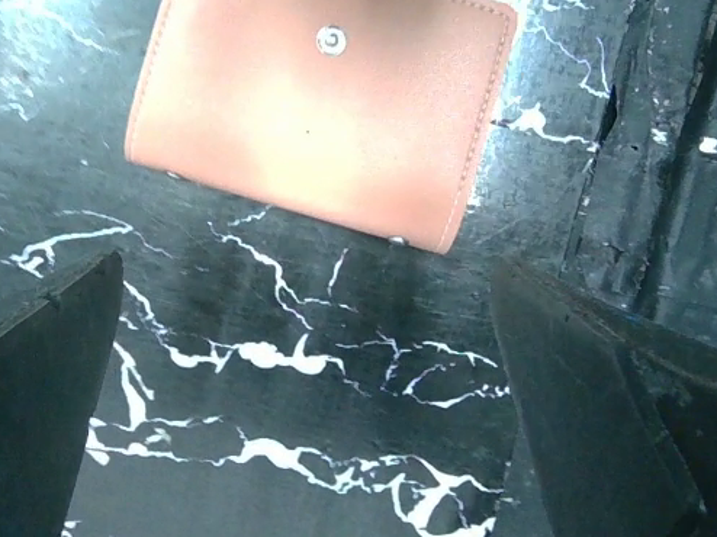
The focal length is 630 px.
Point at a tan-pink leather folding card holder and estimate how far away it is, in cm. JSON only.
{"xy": [321, 76], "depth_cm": 18.7}
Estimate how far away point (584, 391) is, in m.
0.100
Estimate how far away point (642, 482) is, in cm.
8.2
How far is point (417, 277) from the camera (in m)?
0.209
